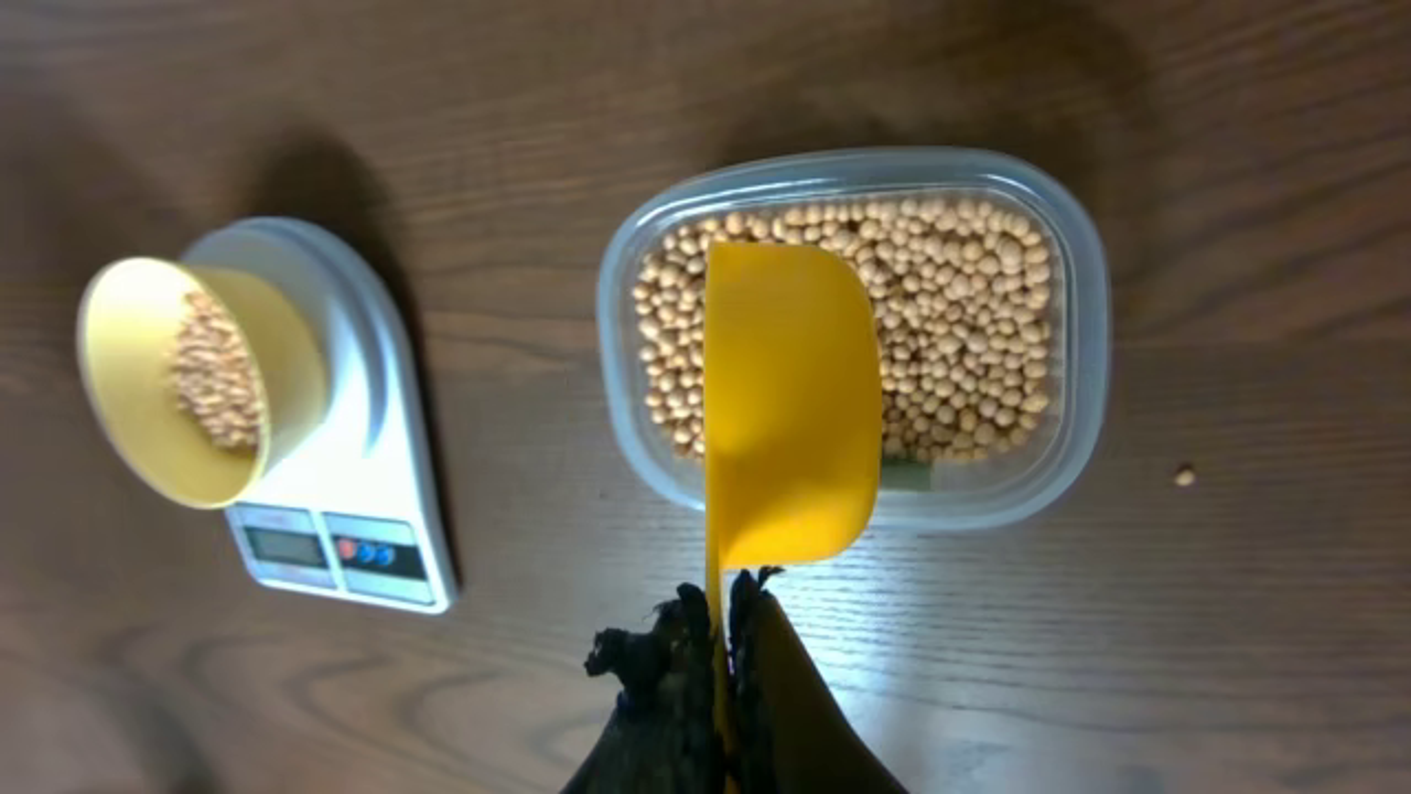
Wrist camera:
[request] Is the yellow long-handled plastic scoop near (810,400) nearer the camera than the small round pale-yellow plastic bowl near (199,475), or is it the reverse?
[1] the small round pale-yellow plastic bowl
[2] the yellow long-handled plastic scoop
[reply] 2
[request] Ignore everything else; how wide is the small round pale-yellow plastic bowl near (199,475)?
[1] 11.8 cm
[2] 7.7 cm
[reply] 1
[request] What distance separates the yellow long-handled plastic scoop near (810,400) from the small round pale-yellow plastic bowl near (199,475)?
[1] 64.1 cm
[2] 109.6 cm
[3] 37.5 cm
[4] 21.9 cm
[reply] 3
